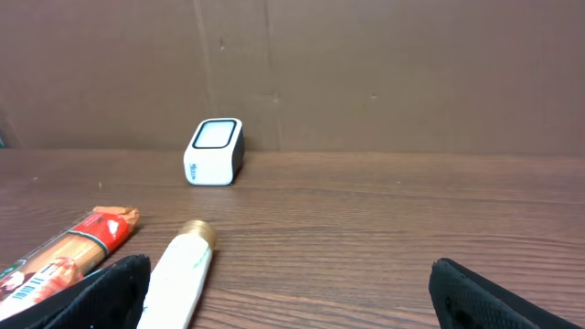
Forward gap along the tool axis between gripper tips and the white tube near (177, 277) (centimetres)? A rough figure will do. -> 15
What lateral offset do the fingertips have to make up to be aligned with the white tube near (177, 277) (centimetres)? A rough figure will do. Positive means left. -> 11
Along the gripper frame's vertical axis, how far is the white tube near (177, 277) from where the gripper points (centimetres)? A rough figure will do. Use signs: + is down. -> 16
